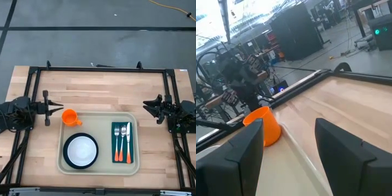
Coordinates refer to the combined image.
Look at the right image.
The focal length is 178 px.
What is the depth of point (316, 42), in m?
5.00
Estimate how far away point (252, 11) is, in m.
4.74
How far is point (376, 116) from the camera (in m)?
0.40
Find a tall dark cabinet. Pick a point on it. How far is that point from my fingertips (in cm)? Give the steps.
Where the fingertips would meet: at (293, 126), depth: about 10.9 cm
Tall dark cabinet: at (292, 32), depth: about 491.7 cm
Forward = object depth - fingertip depth = 491.7 - 10.9 = 480.8 cm
Right of the fingertips: about 44.3 cm
Down from the fingertips: about -178.5 cm
Total distance = sqrt(forward^2 + right^2 + down^2) = sqrt(480.8^2 + 44.3^2 + (-178.5)^2) = 514.8 cm
